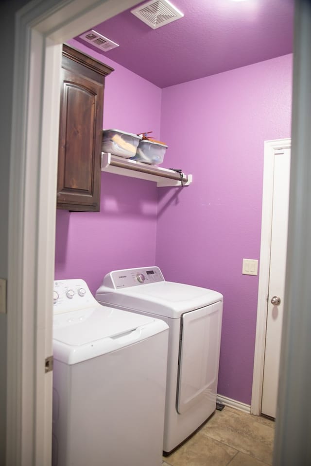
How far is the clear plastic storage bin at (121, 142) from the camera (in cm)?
208.6
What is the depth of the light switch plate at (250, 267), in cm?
249.2
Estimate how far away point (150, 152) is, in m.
2.375
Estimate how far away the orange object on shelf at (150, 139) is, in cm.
236.1
